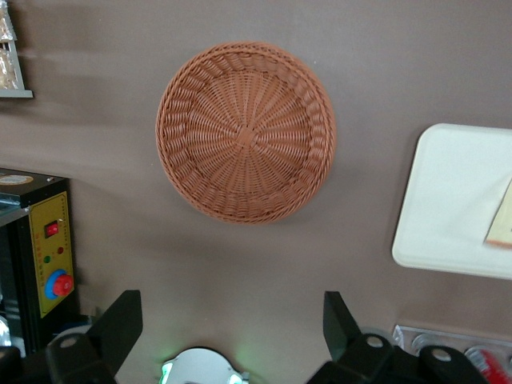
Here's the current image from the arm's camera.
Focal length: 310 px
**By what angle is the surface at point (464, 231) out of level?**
about 0 degrees

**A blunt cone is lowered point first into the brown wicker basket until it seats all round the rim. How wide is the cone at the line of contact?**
about 27.4 cm

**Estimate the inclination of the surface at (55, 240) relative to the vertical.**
about 2 degrees

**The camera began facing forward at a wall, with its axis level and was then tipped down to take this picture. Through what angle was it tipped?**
about 72 degrees

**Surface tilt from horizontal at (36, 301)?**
about 69 degrees

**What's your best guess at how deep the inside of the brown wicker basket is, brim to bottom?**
about 4.4 cm

